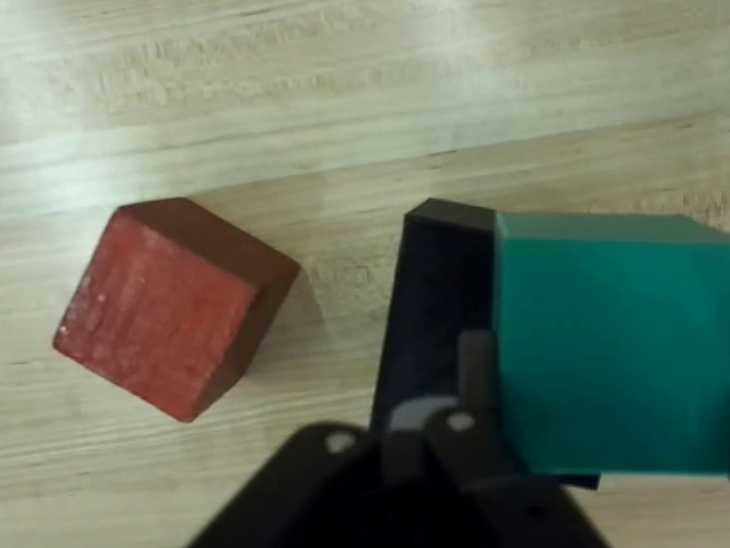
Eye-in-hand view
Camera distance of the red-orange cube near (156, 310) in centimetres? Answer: Looking through the camera, the red-orange cube near (156, 310) is about 24.5 centimeters away.
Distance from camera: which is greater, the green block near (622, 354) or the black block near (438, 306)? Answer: Between the green block near (622, 354) and the black block near (438, 306), the object deeper in the scene is the black block.
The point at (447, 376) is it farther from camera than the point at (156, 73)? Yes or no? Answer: no
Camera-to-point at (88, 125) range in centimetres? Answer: By my estimate, the point at (88, 125) is 29.7 centimeters from the camera.
